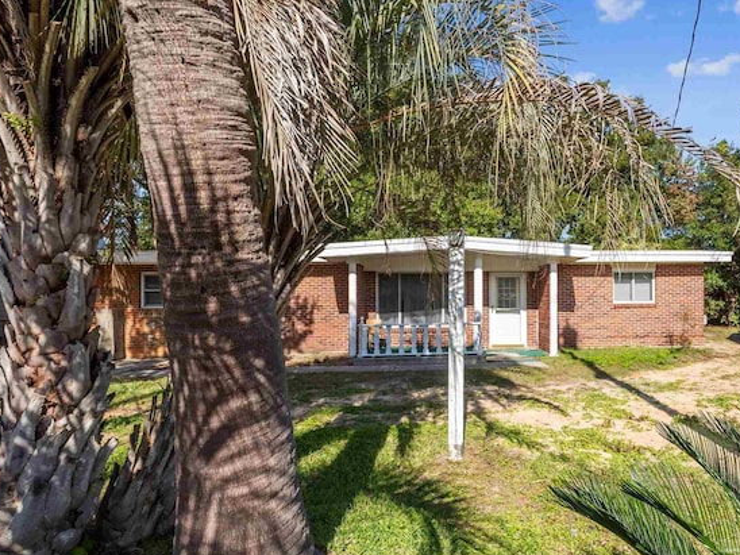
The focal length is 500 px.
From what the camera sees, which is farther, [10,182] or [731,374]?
[731,374]

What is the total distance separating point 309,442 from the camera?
626 cm

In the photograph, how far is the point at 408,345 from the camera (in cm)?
1523

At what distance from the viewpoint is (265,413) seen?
7.13 ft

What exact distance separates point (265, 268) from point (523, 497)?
3.66 metres

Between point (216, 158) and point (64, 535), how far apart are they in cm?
267

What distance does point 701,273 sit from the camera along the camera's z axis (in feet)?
51.2

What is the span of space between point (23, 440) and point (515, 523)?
3679mm

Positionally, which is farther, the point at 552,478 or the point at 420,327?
the point at 420,327

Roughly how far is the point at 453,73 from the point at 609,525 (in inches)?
113

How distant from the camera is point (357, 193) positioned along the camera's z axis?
5128 millimetres

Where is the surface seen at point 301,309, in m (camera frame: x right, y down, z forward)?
(-2.03, 0.96, 14.64)

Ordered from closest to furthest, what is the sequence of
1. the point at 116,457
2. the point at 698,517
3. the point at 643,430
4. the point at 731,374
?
the point at 698,517
the point at 116,457
the point at 643,430
the point at 731,374

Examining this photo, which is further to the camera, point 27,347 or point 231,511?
point 27,347

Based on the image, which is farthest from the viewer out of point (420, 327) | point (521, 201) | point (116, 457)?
point (420, 327)

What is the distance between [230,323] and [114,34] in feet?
8.13

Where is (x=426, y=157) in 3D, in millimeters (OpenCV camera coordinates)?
(517, -1121, 4662)

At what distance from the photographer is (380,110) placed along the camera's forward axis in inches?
164

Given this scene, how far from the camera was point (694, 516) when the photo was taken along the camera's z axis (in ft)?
6.45

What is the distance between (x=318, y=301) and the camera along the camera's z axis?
1469 cm

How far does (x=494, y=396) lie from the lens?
29.3 feet

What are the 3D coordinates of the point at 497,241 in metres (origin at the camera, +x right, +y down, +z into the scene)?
(3.08, -0.88, 12.21)

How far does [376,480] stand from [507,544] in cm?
157
